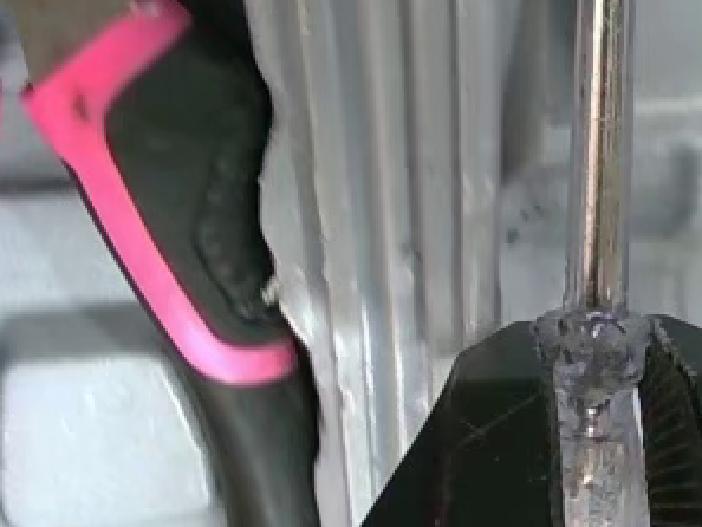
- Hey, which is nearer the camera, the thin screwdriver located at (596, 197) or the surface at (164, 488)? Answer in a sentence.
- For the thin screwdriver located at (596, 197) versus the surface at (164, 488), closer to the camera is the thin screwdriver located at (596, 197).
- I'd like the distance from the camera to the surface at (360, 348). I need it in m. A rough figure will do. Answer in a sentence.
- The surface at (360, 348) sits 0.11 m from the camera.
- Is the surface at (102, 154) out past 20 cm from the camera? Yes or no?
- no
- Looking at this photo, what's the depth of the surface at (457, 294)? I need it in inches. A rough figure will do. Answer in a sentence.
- The surface at (457, 294) is at a depth of 5 in.
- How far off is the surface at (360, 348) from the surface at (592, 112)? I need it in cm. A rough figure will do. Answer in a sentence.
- As the crow flies, the surface at (592, 112) to the surface at (360, 348) is 4 cm.
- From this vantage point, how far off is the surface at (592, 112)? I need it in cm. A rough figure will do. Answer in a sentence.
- The z-distance from the camera to the surface at (592, 112) is 9 cm.
